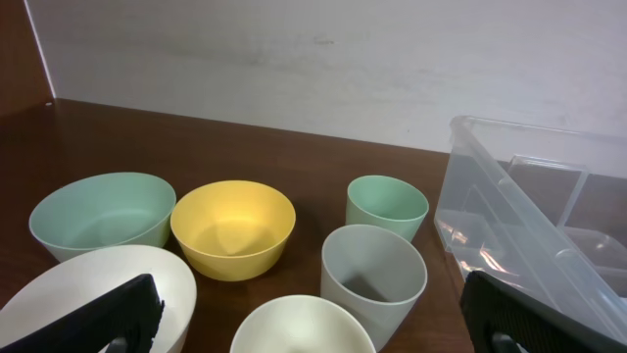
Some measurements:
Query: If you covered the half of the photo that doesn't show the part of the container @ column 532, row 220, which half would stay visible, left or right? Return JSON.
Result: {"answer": "right"}
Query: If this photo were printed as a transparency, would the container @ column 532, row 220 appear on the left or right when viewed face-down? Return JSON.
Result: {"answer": "left"}
